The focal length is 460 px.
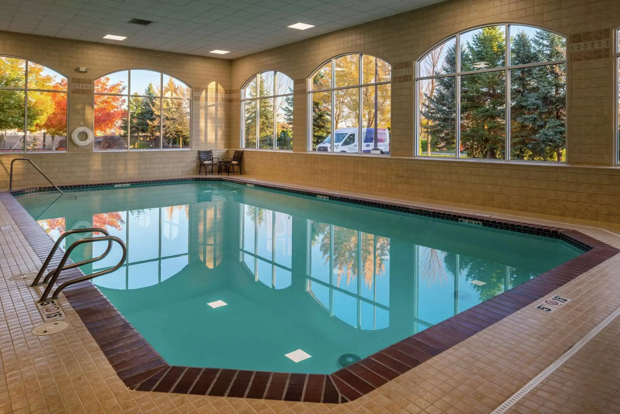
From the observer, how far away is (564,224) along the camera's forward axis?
6012 mm

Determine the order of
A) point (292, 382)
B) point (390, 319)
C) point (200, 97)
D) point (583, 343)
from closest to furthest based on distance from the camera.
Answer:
point (292, 382) < point (583, 343) < point (390, 319) < point (200, 97)

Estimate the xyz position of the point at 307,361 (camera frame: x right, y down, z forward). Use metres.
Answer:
(-0.02, 0.93, 2.75)

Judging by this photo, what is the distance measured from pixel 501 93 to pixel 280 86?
6.13m

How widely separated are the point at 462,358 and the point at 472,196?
5568 millimetres

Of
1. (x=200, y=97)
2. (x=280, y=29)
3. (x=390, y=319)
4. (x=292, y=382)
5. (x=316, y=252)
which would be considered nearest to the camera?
(x=292, y=382)

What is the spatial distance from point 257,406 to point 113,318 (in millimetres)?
1481

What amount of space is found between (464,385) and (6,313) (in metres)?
2.90

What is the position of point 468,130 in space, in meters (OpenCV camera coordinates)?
(2.68, -1.29, 7.73)

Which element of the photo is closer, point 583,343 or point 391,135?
point 583,343

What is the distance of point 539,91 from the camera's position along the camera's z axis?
681 centimetres

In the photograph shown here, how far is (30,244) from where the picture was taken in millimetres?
4914

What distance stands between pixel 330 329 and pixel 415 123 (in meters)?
6.03

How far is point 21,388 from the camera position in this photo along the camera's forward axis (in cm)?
211

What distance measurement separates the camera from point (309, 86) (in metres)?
10.8

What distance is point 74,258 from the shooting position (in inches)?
191

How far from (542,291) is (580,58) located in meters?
4.25

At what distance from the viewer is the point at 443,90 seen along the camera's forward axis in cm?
805

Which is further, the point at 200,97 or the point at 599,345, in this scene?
the point at 200,97

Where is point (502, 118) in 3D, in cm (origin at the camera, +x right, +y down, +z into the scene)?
(306, -141, 727)

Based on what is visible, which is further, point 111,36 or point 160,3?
point 111,36

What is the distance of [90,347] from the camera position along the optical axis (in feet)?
8.42

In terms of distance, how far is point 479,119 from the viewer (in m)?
7.56
